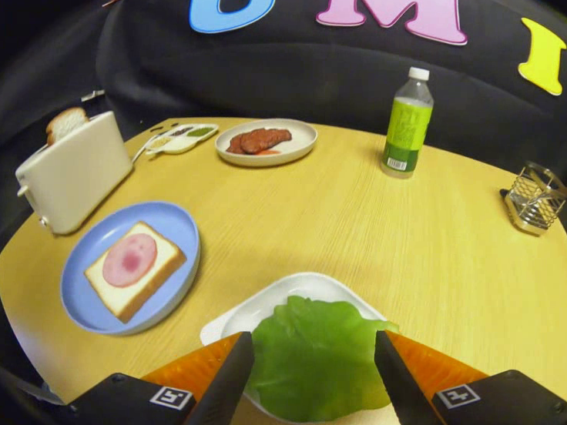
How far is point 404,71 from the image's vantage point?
46.4 cm

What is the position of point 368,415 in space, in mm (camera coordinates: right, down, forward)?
(58, 175, 122)

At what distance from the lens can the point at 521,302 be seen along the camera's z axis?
0.558ft

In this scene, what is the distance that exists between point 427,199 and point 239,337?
33.7cm

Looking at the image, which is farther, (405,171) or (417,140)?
(405,171)

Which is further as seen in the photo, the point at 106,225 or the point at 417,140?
the point at 417,140

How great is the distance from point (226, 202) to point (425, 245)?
0.898 ft

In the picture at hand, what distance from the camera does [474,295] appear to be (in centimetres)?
19.4

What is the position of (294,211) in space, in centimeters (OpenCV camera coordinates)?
(1.4, -0.2, 33.0)

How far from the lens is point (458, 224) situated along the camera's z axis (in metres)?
0.287

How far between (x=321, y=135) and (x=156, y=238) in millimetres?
434

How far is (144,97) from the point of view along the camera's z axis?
796mm

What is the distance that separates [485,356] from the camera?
13.6cm

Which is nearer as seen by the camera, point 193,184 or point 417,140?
point 417,140

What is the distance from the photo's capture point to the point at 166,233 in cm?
29.7

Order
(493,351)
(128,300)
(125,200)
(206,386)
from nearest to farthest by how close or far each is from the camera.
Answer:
1. (206,386)
2. (493,351)
3. (128,300)
4. (125,200)

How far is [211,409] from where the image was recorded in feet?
0.201

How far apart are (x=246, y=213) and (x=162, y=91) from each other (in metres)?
0.787

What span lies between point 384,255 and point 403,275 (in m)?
0.035

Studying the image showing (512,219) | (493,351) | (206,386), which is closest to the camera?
(206,386)

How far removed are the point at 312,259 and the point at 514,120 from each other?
66.7 centimetres

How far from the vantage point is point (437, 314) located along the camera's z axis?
0.186m

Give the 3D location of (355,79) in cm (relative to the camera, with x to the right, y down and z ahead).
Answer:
(16.0, -38.2, 52.5)
